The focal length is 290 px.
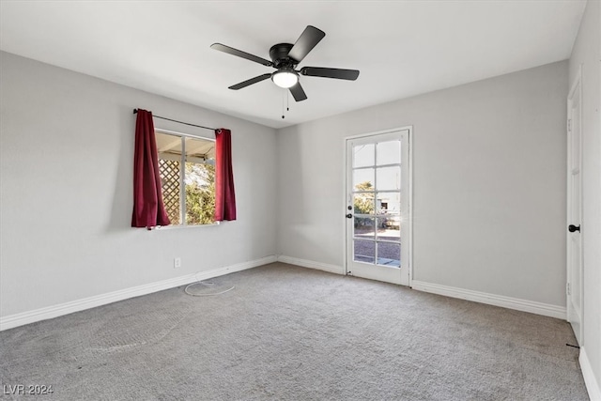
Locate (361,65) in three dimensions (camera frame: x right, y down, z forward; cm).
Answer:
(59, -131, 277)

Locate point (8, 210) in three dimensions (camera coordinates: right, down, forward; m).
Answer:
(-2.58, 0.09, 2.52)

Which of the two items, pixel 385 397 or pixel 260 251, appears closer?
pixel 385 397

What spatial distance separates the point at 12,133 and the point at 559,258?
16.8 feet

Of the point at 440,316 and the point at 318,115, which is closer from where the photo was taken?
the point at 440,316

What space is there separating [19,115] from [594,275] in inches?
176

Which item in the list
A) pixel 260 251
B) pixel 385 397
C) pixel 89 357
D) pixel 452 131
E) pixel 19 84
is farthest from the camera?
pixel 260 251

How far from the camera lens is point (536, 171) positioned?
2.78 m

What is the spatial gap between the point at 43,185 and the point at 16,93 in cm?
84

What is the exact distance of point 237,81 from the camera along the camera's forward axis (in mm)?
3105

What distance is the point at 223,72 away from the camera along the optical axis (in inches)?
114

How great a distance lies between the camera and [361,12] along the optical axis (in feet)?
6.59

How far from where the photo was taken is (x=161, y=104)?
3584 mm

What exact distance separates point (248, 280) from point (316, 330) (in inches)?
67.2

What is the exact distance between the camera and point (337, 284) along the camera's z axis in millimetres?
3775

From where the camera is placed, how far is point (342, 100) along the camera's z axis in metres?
3.75

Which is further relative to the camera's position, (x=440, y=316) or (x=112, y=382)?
(x=440, y=316)

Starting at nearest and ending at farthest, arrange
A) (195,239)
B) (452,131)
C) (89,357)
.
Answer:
1. (89,357)
2. (452,131)
3. (195,239)

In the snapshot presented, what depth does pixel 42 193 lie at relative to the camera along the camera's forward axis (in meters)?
2.70

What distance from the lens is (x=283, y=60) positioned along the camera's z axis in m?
2.34

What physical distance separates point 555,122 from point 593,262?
1642 millimetres

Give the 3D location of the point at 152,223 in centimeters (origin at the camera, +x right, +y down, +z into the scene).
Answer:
(-170, 27, 329)

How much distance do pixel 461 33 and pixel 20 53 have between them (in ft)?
12.4
